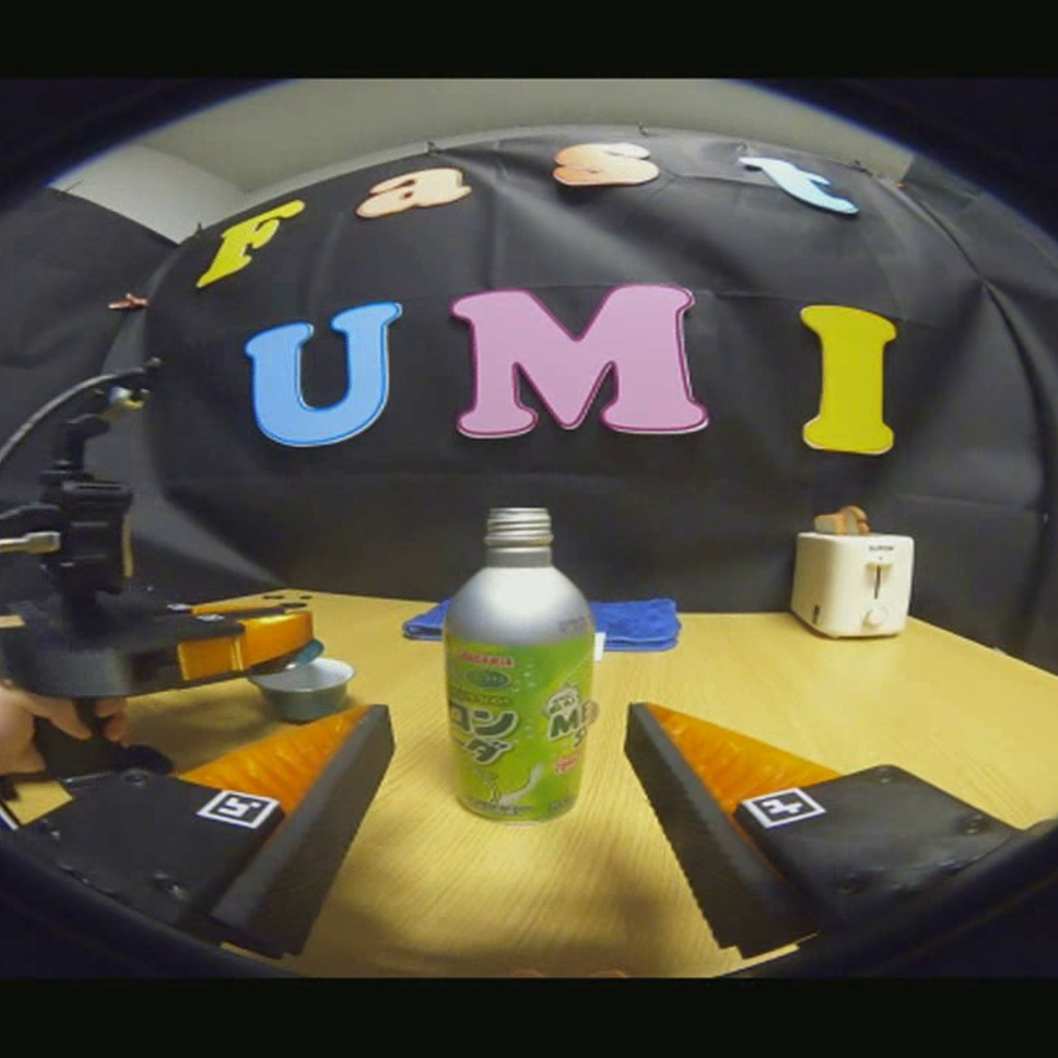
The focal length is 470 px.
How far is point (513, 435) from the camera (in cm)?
64.5
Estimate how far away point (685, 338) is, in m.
0.555
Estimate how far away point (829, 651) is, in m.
0.418
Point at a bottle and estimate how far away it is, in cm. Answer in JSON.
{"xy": [516, 626], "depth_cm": 16.3}
